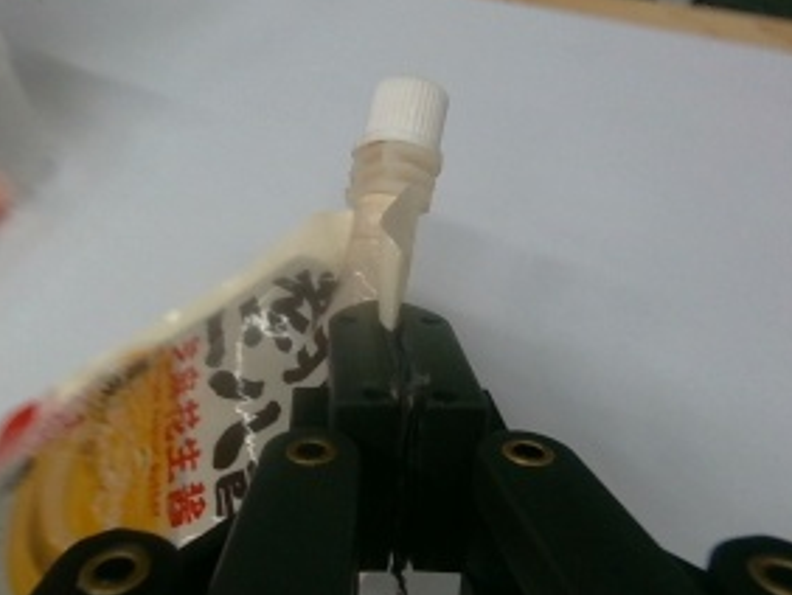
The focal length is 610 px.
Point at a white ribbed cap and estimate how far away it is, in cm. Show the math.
Pixel: (408, 113)
Edge pixels: (372, 108), (441, 120)
Span in pixels = √((441 − 372)² + (120 − 108)²) = 70 px
Real span ≈ 1.5 cm
Depth = focal length × real span / span in pixels = 610 × 1.5 / 70 = 13.1 cm
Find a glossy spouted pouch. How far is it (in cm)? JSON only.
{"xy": [130, 450], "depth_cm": 11.4}
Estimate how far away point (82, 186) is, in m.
0.254
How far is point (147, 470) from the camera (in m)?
0.107
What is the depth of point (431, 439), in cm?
7.9
